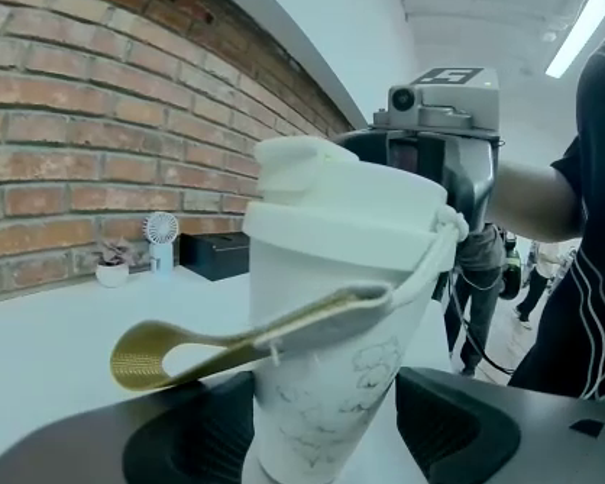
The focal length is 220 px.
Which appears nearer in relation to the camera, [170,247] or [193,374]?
[193,374]

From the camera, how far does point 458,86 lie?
12.0 centimetres

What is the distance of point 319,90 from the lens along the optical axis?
0.83m

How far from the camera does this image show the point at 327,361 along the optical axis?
0.06 metres

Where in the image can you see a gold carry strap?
(170, 360)

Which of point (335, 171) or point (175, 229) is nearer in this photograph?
point (335, 171)

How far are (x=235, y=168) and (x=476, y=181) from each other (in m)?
0.63

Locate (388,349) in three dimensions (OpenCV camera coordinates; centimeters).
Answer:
(2.6, 3.3, 5.8)

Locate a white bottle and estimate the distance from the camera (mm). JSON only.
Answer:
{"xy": [326, 374], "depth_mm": 59}

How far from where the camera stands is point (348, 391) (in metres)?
0.06

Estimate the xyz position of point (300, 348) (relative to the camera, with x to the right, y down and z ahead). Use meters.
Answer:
(-0.001, 0.030, 0.058)

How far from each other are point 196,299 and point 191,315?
5.6 centimetres

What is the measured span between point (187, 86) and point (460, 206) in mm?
595

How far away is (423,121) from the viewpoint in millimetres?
136

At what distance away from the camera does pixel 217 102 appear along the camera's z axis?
507 mm

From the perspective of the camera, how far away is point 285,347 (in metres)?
0.06

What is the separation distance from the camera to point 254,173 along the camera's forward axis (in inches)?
26.70

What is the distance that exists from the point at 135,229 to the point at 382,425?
535 mm
